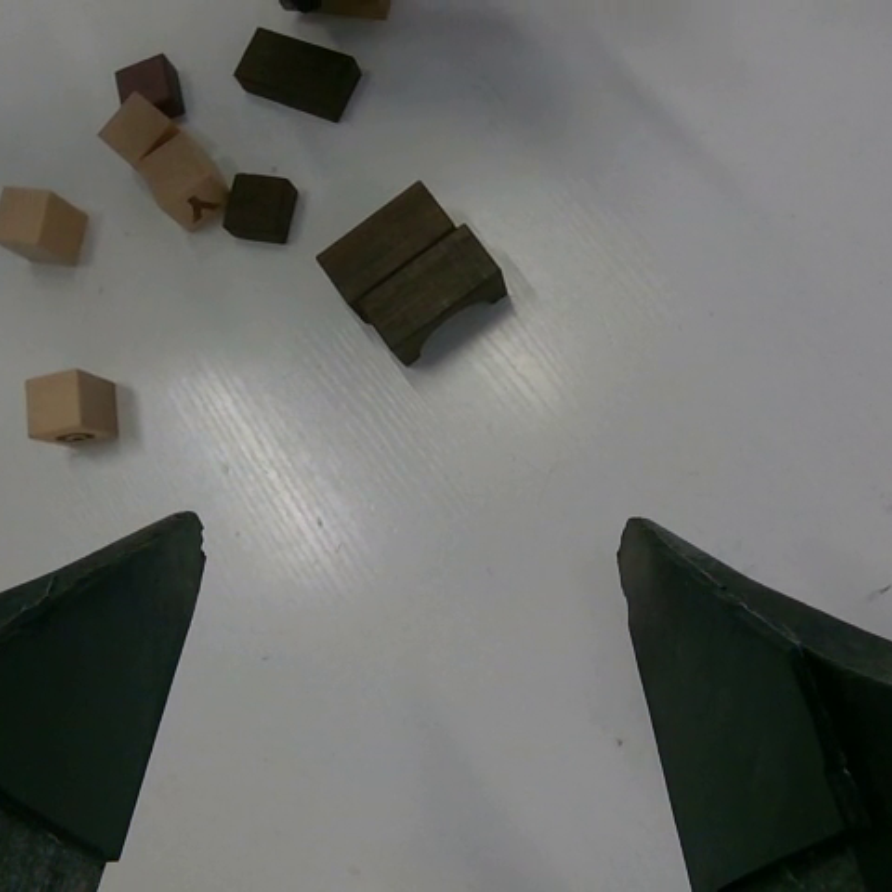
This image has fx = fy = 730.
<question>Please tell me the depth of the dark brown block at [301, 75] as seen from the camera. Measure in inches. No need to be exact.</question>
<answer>14in.</answer>
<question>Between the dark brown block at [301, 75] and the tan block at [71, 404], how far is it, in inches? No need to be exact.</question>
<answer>8in.</answer>
